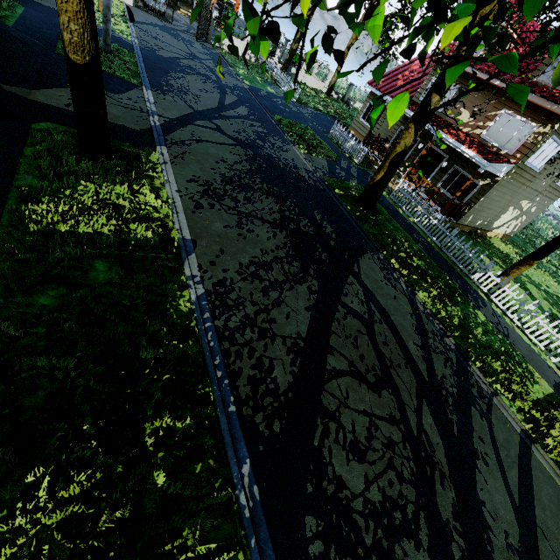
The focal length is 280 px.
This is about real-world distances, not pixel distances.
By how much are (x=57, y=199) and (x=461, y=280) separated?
1303 cm

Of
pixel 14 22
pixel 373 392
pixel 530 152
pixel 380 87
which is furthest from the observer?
pixel 380 87

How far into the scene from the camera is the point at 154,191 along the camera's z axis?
6969 millimetres

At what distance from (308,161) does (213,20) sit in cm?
2077

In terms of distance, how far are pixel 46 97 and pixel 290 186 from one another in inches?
296

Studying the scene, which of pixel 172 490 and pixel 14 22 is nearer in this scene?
pixel 172 490

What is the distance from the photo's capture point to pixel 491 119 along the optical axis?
14.2m

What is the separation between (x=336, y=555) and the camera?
11.5 ft

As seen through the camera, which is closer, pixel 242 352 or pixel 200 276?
pixel 242 352

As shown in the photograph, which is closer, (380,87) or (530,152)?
(530,152)

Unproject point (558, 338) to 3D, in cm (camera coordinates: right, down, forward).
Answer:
(942, 197, 946)

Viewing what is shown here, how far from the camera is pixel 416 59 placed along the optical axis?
21.0m

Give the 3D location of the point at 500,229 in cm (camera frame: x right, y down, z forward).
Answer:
(1439, -329, 1831)

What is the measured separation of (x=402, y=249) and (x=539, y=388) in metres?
5.83

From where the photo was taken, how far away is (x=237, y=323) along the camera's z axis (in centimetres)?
529

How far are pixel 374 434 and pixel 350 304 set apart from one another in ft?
10.1

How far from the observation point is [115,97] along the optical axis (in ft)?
31.2

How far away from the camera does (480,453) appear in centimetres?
562

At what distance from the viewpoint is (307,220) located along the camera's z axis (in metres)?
9.38

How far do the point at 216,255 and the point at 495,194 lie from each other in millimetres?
15880

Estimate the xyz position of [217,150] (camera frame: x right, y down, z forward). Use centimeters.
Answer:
(-228, -473, 1020)

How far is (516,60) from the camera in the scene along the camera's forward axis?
1.13 m

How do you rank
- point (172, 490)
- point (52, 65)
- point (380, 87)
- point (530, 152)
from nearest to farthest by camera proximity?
point (172, 490)
point (52, 65)
point (530, 152)
point (380, 87)
